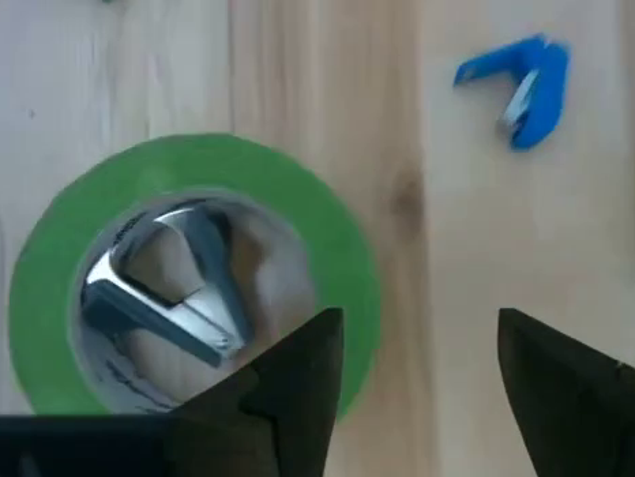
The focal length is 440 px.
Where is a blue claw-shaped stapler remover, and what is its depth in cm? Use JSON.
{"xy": [533, 59], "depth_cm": 16.8}
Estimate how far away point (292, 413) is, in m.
0.065
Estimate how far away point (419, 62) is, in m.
0.181
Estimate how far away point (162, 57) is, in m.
0.175
